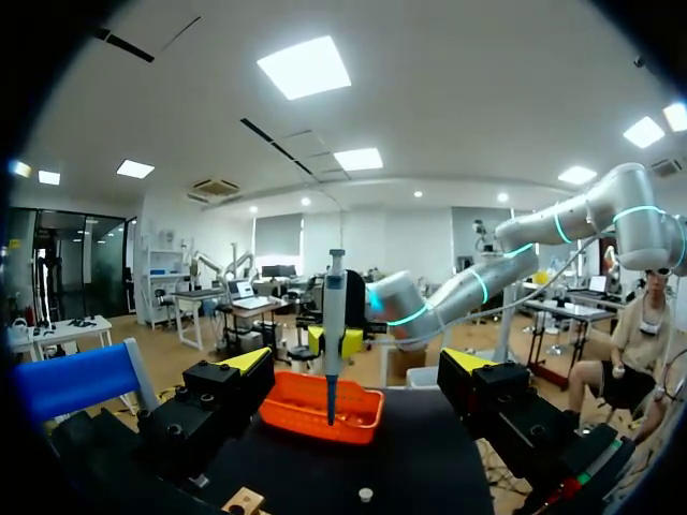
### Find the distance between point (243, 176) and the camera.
326.7 cm.

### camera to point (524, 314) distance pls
396.8 cm.

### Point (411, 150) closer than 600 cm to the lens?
Yes.

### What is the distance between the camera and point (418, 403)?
52.5 cm.

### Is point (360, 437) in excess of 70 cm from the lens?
No.

